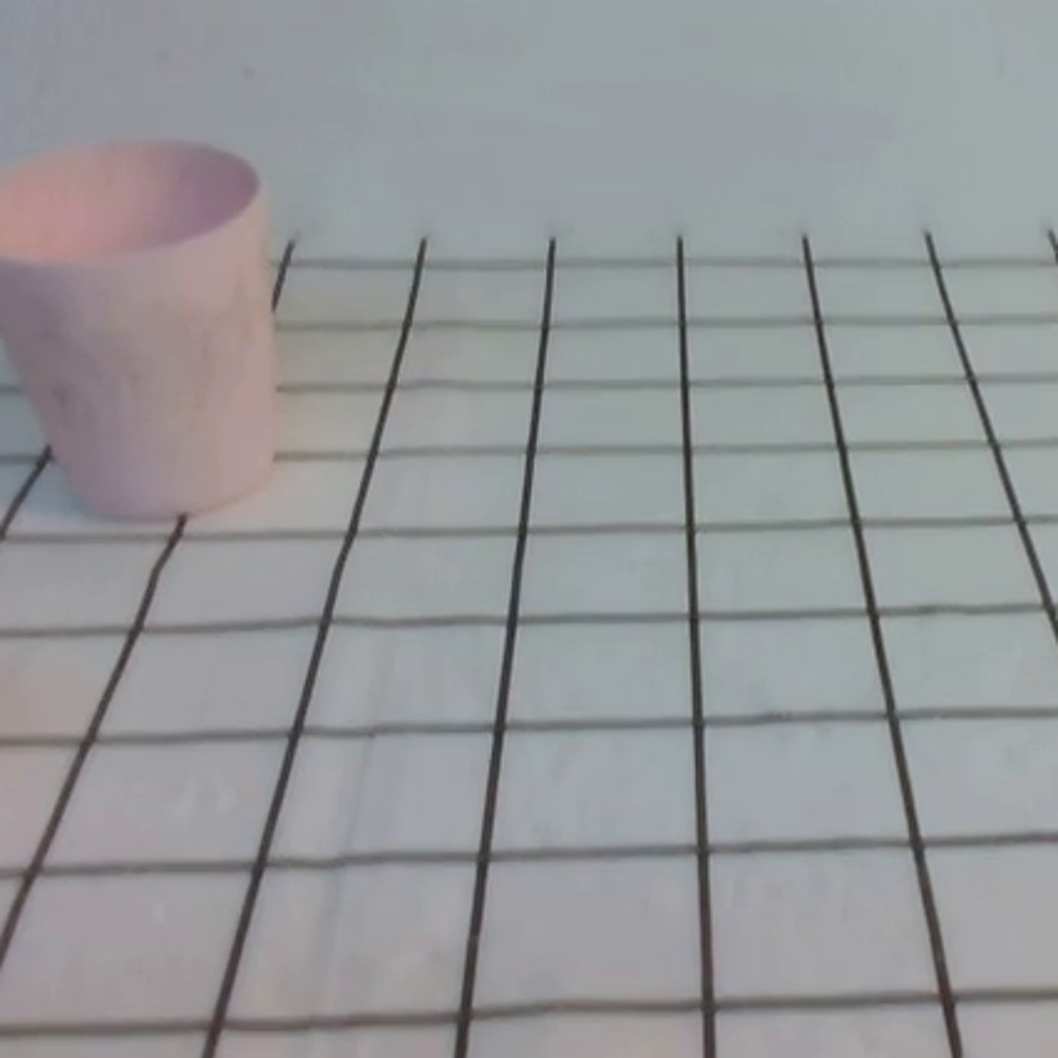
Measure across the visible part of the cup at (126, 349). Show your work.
Actual span ≈ 11.1 cm
Edge pixels: (107, 144), (143, 517)
Span in the image = sqrt((143 - 107)^2 + (517 - 144)^2) = 375 px
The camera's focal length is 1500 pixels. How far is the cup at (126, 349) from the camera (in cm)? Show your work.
Distance from the camera = focal length * actual span / span in the image = 1500 * 11.1 / 375 = 44.4 cm
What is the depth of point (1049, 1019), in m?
0.323
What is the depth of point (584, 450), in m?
0.485
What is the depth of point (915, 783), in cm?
37.6
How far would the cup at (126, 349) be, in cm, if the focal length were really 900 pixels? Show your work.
Distance from the camera = focal length * actual span / span in the image = 900 * 11.1 / 375 = 26.6 cm
